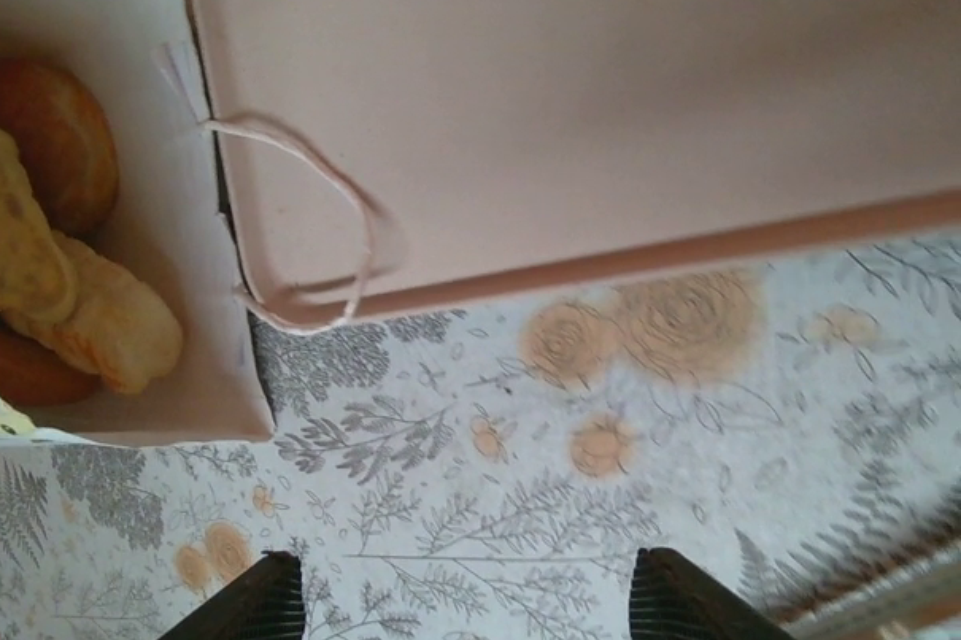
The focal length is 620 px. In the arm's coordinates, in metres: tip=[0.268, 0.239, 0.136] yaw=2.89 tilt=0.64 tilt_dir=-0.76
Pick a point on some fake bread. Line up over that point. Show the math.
Fake bread: at (32, 227)
Going straight down, the gripper lands at: (676, 414)
Error right in the image: about -0.250 m
Error up in the image: about 0.068 m
Image right, in the arm's axes = (cos(yaw), sin(yaw)) = (cos(2.89), sin(2.89)) = (-0.969, 0.249)
Image up, in the arm's axes = (-sin(yaw), cos(yaw)) = (-0.249, -0.969)
Move = error right * image right + error up * image up = -0.250 * (-0.969, 0.249) + 0.068 * (-0.249, -0.969) = (0.225, -0.128) m
Goal = tip + move = (0.268, 0.239) + (0.225, -0.128) = (0.493, 0.111) m
Length of the move = sqrt(0.225^2 + (-0.128)^2) = 0.259 m
Lined up before moving (within 0.02 m)? 0.259 >= 0.02, so no
